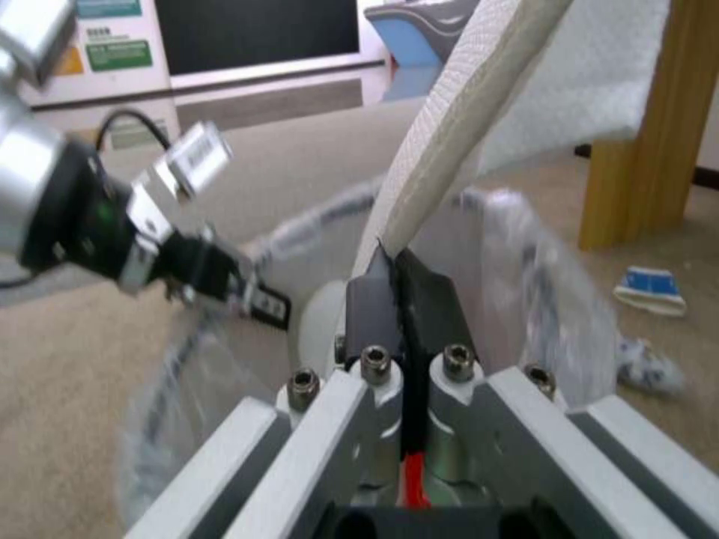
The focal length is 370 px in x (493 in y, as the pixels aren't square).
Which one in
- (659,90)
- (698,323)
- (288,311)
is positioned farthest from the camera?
(659,90)

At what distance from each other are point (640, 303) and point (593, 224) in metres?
0.228

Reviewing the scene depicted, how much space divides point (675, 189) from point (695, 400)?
0.635m

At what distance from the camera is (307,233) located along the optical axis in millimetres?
278

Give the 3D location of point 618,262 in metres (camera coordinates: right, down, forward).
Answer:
(0.651, -0.012, 0.907)

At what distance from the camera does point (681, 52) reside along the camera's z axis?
863mm

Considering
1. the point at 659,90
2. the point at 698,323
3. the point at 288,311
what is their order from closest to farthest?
the point at 288,311, the point at 698,323, the point at 659,90

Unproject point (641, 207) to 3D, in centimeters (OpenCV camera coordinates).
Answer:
(75.7, -12.3, 96.7)

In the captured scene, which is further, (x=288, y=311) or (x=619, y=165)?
(x=619, y=165)

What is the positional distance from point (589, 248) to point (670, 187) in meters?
0.275

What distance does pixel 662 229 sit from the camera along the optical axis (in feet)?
3.338

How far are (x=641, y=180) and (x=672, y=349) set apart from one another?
423mm

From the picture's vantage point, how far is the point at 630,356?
59.8 centimetres

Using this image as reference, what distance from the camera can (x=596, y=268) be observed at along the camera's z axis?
0.900m

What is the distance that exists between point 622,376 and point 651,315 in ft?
0.735

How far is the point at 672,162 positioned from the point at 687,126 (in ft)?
0.240

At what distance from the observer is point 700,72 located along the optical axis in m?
0.905

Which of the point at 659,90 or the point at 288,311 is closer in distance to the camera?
the point at 288,311

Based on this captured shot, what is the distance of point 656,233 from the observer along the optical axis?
99.7 centimetres

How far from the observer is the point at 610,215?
92.9 cm

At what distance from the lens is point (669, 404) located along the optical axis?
0.571 metres

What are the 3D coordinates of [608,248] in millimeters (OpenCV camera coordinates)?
(665, -40, 963)
